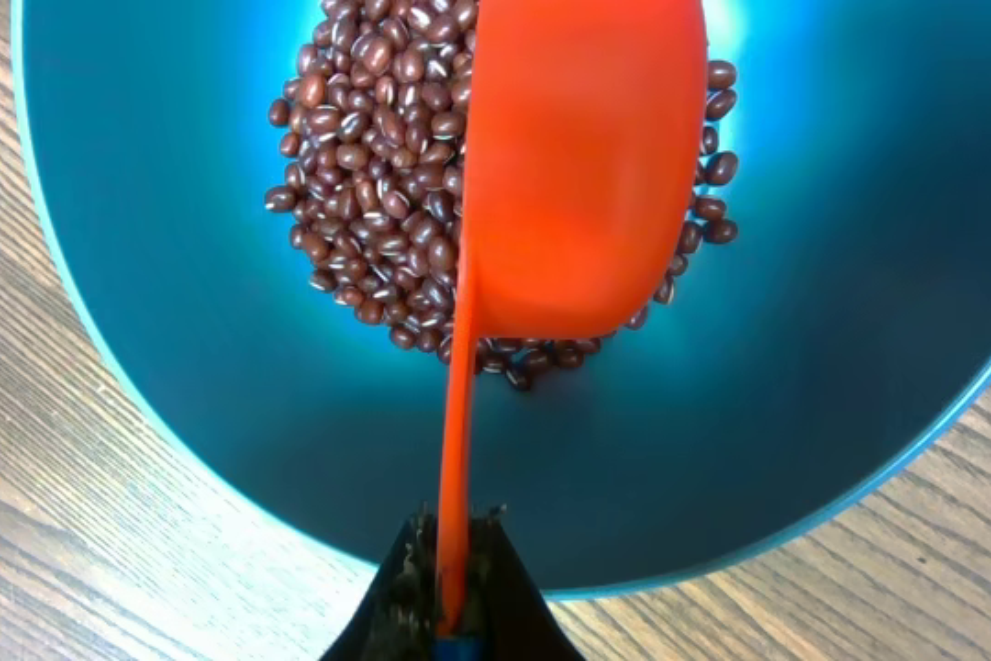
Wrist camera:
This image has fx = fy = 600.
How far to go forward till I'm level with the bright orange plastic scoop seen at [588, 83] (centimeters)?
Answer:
about 2.0 centimeters
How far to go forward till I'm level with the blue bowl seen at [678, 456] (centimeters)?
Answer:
about 2.7 centimeters
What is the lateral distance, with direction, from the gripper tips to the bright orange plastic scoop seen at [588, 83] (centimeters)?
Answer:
right 1.7 centimeters
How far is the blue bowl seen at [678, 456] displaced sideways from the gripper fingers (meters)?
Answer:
right 0.043 meters
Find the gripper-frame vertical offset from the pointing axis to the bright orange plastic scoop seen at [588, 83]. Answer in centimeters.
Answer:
up 6.8 centimeters
